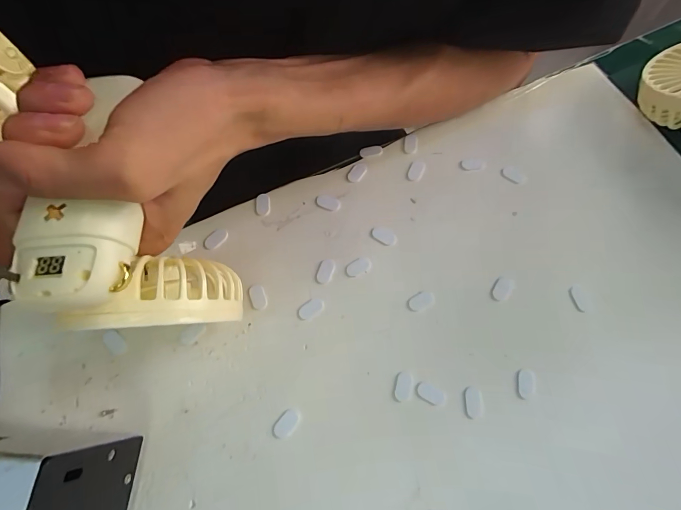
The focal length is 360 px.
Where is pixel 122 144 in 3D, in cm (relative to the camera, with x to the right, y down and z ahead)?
(-7.8, -4.0, 12.7)

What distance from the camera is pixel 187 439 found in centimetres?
21.8

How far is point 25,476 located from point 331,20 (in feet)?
1.439

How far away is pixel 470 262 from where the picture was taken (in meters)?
0.257

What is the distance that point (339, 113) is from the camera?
19.9 cm

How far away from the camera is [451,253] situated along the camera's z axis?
26.0 cm

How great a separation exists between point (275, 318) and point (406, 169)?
151 millimetres

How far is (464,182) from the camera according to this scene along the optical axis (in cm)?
27.7

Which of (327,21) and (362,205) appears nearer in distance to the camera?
(362,205)

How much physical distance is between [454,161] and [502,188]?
42 millimetres

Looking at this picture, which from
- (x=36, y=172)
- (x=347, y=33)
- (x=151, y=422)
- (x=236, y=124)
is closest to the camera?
(x=36, y=172)

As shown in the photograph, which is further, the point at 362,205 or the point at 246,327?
the point at 362,205

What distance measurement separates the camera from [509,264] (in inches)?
10.02

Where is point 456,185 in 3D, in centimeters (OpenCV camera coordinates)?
(9.0, -5.4, 27.6)

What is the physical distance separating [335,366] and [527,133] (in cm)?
23.7

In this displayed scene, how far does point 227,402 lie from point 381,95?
212 millimetres

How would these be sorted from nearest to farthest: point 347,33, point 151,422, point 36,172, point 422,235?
point 36,172
point 151,422
point 422,235
point 347,33

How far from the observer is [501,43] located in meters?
0.228

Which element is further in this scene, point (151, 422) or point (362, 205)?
point (362, 205)

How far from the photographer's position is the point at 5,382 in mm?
230

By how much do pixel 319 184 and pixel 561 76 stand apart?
9.26 inches

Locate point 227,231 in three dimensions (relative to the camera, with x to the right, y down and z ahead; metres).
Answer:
(-0.083, -0.017, 0.263)

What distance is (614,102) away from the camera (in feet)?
0.988
